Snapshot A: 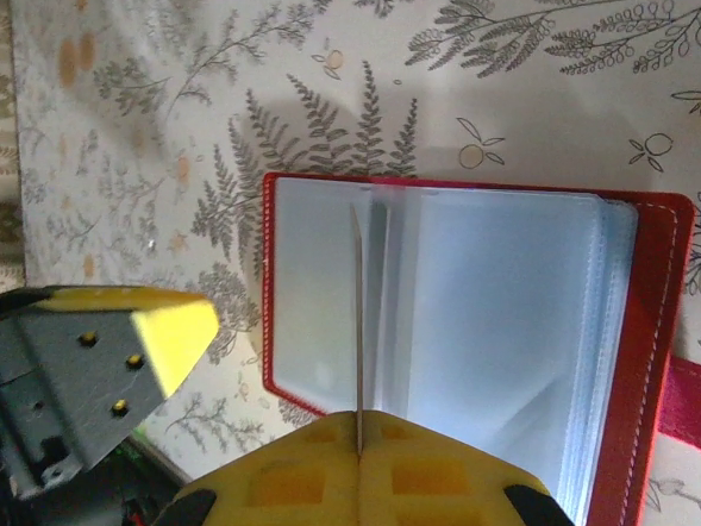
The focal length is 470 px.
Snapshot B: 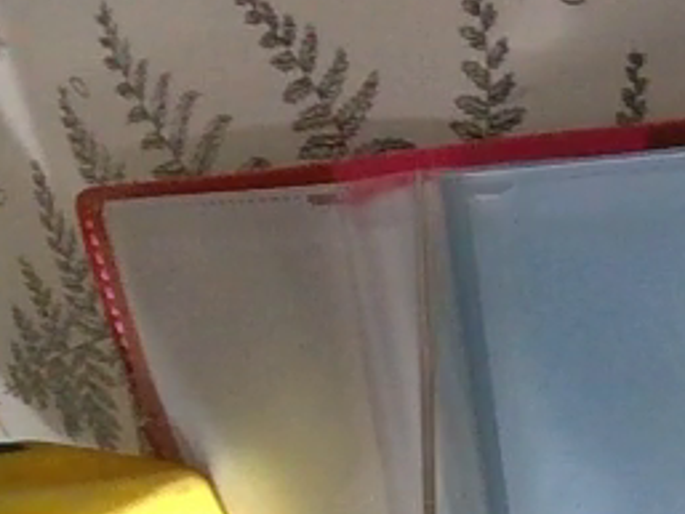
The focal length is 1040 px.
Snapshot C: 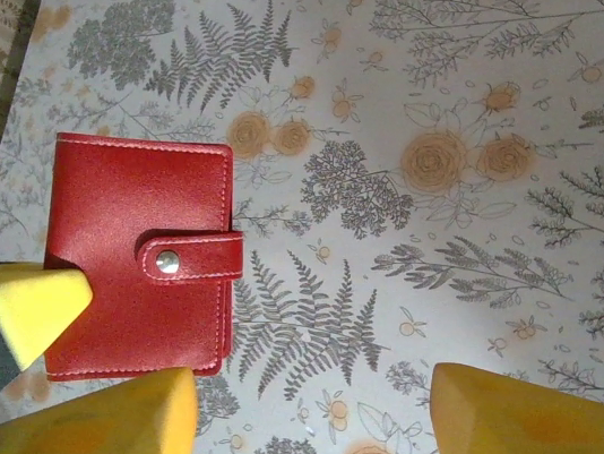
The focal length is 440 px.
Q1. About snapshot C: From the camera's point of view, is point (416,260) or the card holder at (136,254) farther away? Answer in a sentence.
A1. Point (416,260) is farther.

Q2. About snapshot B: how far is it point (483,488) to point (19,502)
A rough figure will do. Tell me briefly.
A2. Roughly 71mm in a straight line.

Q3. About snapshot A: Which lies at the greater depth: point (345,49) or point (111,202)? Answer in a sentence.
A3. I'd go with point (111,202).

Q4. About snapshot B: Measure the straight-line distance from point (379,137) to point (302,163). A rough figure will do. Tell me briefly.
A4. Roughly 14mm in a straight line.

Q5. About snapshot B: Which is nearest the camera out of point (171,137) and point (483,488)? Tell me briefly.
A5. Looks like point (483,488).

